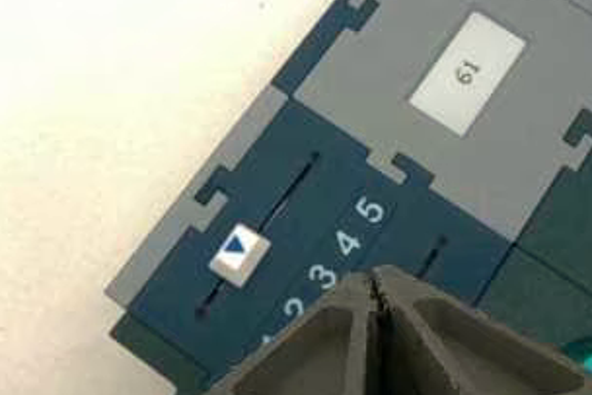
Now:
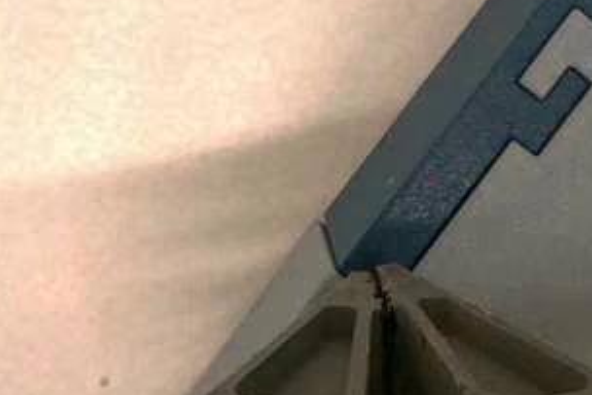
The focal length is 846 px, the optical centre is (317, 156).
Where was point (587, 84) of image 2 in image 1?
[377, 3]
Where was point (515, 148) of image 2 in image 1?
[346, 29]
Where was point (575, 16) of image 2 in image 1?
out of view
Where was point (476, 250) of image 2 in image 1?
[329, 72]
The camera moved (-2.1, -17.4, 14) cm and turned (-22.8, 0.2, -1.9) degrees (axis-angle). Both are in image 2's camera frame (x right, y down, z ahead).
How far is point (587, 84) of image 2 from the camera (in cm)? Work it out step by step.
Match in image 1: (377, 3)
Lens distortion: small
Corrected for the turn = (377, 3) rotated by (22.8, -0.2, 1.9) degrees = (396, -392)
Disparity in y = -392 - 84 = -476 px
Pixels from centre = -392 - 156 = -548 px
Depth = (focal length · move down - pixels from centre · move ahead) / disparity = (846 · (-17.4) - (-548) · 14) / (-476) = (-14720.4 - (-7672)) / (-476) = -7048.4 / (-476) = 14.8 cm
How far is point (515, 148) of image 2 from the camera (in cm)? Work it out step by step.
Match in image 1: (346, 29)
Lens distortion: small
Corrected for the turn = (346, 29) rotated by (22.8, -0.2, 1.9) degrees = (358, -358)
Disparity in y = -358 - 148 = -506 px
Pixels from centre = -358 - 156 = -514 px
Depth = (focal length · move down - pixels from centre · move ahead) / disparity = (846 · (-17.4) - (-514) · 14) / (-506) = (-14720.4 - (-7196)) / (-506) = -7524.4 / (-506) = 14.9 cm
